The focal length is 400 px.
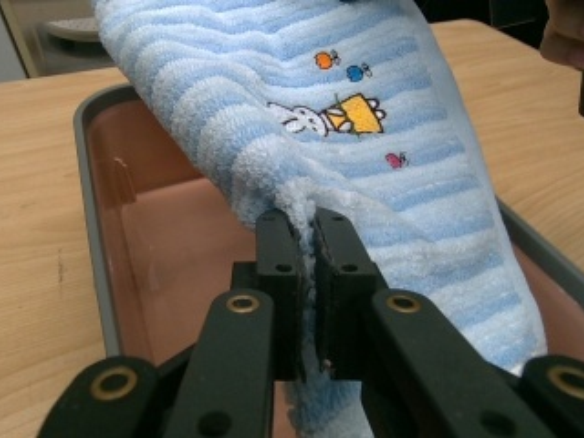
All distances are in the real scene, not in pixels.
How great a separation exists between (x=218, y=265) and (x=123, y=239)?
0.214 feet

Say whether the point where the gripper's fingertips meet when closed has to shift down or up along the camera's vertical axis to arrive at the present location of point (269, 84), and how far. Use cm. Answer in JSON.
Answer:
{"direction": "up", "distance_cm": 6.9}

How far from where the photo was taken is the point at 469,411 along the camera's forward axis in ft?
0.163

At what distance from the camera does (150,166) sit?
29.4 centimetres

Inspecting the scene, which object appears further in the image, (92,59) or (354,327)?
(92,59)

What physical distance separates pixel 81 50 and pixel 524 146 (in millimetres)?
1817

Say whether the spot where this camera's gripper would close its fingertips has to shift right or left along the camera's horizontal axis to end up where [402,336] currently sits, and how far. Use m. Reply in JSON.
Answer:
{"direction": "right", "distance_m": 0.017}

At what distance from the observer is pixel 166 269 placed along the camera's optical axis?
10.28 inches

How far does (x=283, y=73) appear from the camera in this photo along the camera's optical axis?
187 millimetres

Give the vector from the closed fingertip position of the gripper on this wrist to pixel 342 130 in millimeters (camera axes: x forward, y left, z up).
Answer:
(68, -22, 47)

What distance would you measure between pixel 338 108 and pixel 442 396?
0.153m

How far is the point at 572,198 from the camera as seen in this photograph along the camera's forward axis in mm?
363

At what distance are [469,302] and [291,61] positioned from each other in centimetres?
13.5

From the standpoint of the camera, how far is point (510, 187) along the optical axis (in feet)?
1.198

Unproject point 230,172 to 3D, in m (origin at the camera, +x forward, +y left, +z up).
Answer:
(0.124, 0.019, 0.015)

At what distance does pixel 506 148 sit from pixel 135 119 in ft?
1.142

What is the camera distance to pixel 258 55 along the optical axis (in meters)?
0.183

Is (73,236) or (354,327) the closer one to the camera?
(354,327)

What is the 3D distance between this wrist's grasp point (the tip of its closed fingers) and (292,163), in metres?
0.025

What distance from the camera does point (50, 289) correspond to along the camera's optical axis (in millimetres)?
242

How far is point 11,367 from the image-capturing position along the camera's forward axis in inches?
8.14

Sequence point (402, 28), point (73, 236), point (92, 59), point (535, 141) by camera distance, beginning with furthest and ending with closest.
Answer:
point (92, 59)
point (535, 141)
point (73, 236)
point (402, 28)

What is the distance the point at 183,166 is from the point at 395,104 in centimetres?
18.0

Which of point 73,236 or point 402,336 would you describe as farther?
point 73,236

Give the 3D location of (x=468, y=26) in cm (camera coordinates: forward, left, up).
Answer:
(63.7, -27.2, 30.0)

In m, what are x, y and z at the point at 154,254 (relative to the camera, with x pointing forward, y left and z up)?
(0.267, 0.096, -0.025)

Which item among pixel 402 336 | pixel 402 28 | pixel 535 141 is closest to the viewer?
pixel 402 336
